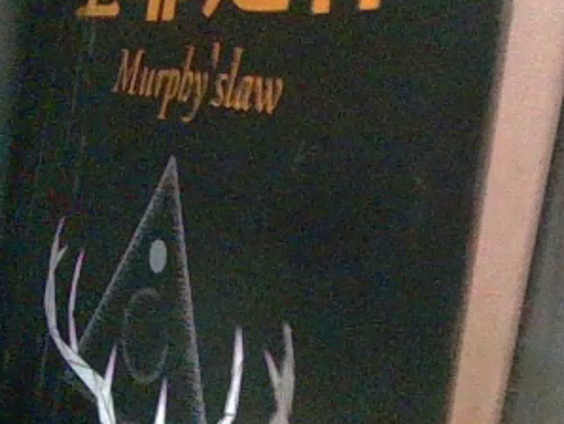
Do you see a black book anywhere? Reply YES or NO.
YES

